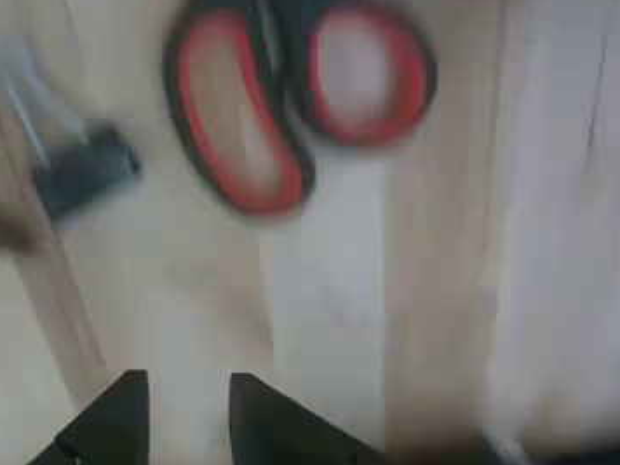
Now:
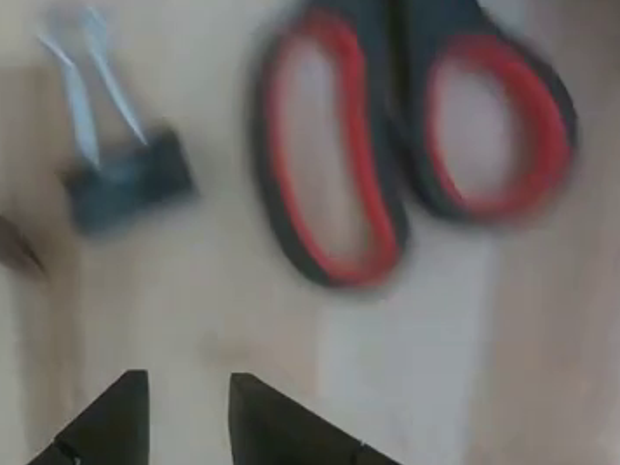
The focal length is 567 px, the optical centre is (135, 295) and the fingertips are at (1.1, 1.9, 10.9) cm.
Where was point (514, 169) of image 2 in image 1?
[391, 99]
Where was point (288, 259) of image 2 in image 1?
[225, 202]
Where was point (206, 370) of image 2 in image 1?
[180, 296]
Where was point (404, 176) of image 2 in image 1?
[302, 122]
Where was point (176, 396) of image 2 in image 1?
[163, 323]
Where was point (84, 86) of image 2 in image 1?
[25, 107]
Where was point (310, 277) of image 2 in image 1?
[244, 214]
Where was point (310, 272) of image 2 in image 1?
[243, 210]
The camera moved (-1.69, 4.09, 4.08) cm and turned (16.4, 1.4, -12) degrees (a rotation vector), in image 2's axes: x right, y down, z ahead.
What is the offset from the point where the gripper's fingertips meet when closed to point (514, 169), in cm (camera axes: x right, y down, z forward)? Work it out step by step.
In image 1: (391, 99)
Lens distortion: small
With the camera's turn undone = (391, 99) rotated by (-16.4, -1.4, 12) degrees = (381, 321)
Shift in y = 321 - 169 = 152 px
Pixels from centre = 321 - 295 = 26 px
Depth = (focal length * move down - pixels from centre * move ahead) / shift = (567 * 4.09 - 26 * 4.08) / 152 = (2319.03 - 106.08) / 152 = 2212.95 / 152 = 14.6 cm
Right of the camera = (x - centre x) * depth / focal length = (514 - 135) * 14.6 / 567 = 9.8 cm
Down from the camera = (y - centre y) * depth / focal length = (169 - 295) * 14.6 / 567 = -3.2 cm
From the fingertips = (right, down, depth) - fingertips = (9.8, -3.2, 14.6) - (1.1, 1.9, 10.9) = (8.7, -5.1, 3.7) cm
Between the fingers? no
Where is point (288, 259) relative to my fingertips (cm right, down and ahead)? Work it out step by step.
In image 1: (225, 202)
Lens distortion: small
With the camera's turn undone = (225, 202) rotated by (-16.4, -1.4, 12) degrees = (211, 384)
Shift in y = 384 - 259 = 125 px
Pixels from centre = 384 - 295 = 89 px
Depth = (focal length * move down - pixels from centre * move ahead) / shift = (567 * 4.09 - 89 * 4.08) / 125 = (2319.03 - 363.12) / 125 = 1955.91 / 125 = 15.6 cm
Right of the camera = (x - centre x) * depth / focal length = (288 - 135) * 15.6 / 567 = 4.2 cm
Down from the camera = (y - centre y) * depth / focal length = (259 - 295) * 15.6 / 567 = -1.0 cm
From the fingertips = (right, down, depth) - fingertips = (4.2, -1.0, 15.6) - (1.1, 1.9, 10.9) = (3.1, -2.9, 4.7) cm
Between the fingers? no
